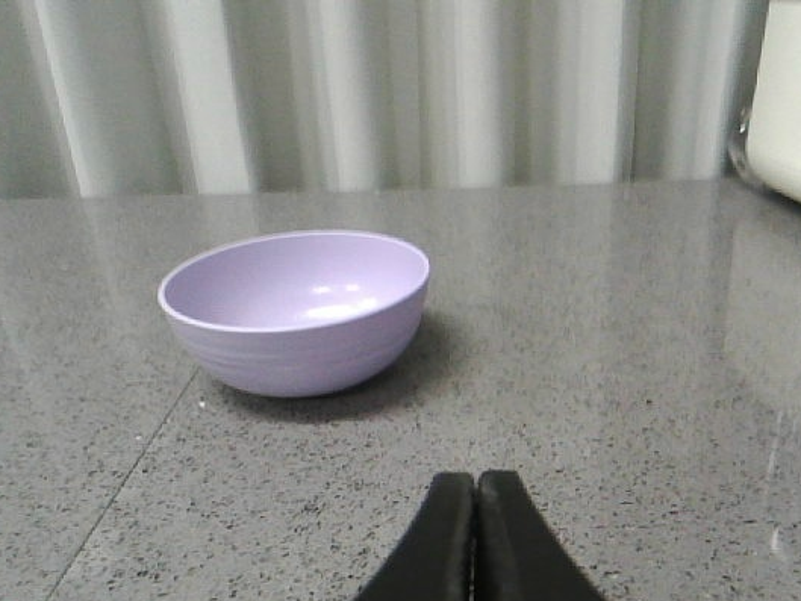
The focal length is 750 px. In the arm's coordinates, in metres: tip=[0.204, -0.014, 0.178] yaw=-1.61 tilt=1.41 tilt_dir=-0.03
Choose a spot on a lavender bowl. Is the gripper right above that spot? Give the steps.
Lavender bowl: pixel (288, 314)
Where the gripper would land: below the image
Offset right in the image ≈ -0.111 m
Offset up in the image ≈ 0.293 m
Image right, in the arm's axes = (cos(yaw), sin(yaw)) = (cos(-1.61), sin(-1.61)) = (-0.039, -0.999)
Image up, in the arm's axes = (-sin(yaw), cos(yaw)) = (0.999, -0.039)
Move = offset right × image right + offset up × image up = -0.111 × (-0.039, -0.999) + 0.293 × (0.999, -0.039) = (0.297, 0.099) m
Target = tip + move = (0.204, -0.014) + (0.297, 0.099) = (0.501, 0.085) m
Length of the move = √(0.297² + 0.099²) = 0.313 m
Lined up (within 0.02 m)? 0.313 ≥ 0.02, so no
